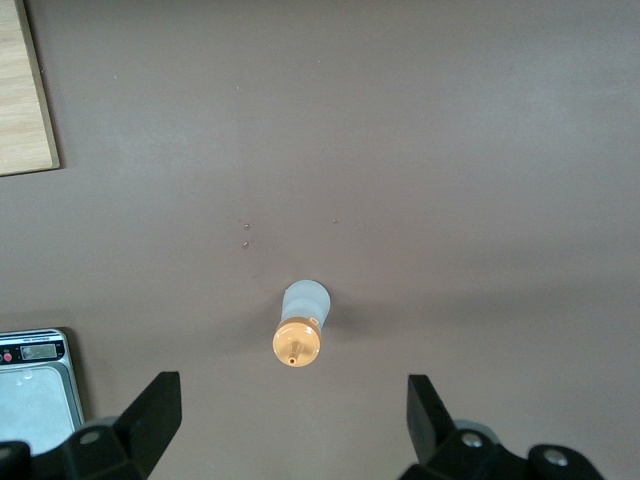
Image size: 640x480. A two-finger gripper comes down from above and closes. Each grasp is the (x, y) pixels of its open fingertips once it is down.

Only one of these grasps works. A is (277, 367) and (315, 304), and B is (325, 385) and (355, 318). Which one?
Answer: A

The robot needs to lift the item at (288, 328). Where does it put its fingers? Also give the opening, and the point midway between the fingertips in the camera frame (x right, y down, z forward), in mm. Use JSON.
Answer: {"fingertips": [[267, 326], [330, 341]], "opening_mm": 74, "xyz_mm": [-27, 107, 444]}

